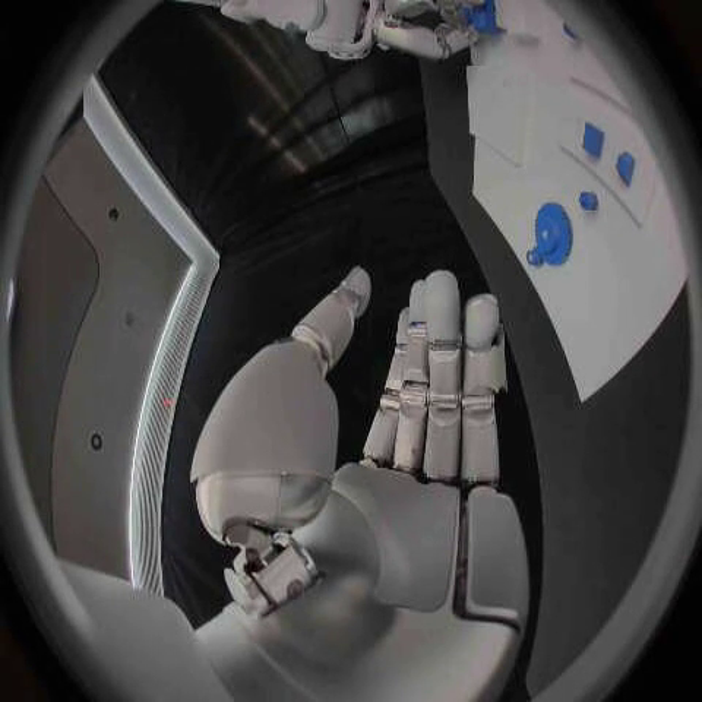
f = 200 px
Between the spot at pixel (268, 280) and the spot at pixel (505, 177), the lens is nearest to the spot at pixel (505, 177).
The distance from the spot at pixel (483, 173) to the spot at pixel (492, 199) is 4.5 centimeters.
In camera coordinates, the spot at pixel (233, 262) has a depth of 137.2 centimeters.
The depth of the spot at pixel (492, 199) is 26.3 centimeters.
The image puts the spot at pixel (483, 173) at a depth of 26.0 centimeters.
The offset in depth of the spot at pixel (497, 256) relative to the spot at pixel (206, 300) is -106.5 centimeters.
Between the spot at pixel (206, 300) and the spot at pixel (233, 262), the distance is 34.6 centimeters.
